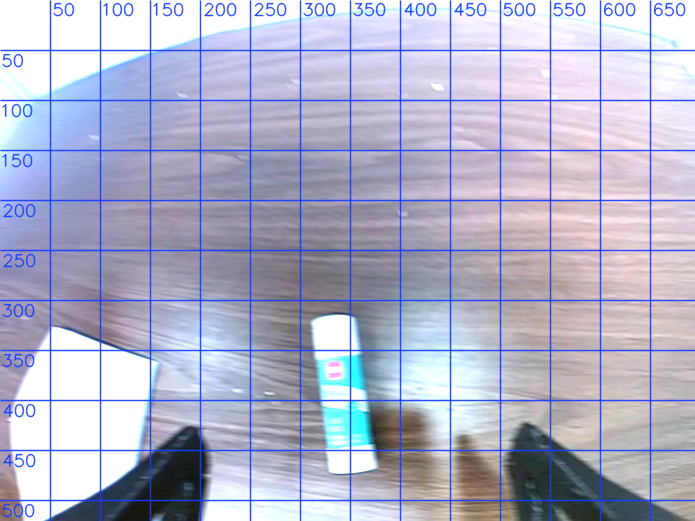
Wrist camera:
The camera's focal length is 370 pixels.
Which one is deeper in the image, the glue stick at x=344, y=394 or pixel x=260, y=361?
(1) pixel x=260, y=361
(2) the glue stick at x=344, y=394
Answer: 1
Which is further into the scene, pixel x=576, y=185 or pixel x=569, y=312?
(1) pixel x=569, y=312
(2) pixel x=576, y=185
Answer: 2
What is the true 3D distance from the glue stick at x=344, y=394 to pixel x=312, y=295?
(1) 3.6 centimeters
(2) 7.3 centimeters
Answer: 2
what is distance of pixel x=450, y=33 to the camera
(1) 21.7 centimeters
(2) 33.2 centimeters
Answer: 2
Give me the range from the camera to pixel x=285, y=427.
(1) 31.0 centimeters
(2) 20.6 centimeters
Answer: 2
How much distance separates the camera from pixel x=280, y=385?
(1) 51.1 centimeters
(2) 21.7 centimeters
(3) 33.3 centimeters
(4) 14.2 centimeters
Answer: 2
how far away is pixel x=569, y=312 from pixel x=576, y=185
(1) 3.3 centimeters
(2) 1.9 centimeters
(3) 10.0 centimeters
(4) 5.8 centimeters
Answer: 3
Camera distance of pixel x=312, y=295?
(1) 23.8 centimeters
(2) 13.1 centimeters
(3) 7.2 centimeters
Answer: 1
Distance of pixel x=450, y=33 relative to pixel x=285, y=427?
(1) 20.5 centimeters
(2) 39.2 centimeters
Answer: 2
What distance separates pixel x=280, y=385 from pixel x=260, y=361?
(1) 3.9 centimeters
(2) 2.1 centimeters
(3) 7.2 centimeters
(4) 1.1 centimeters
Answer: 2
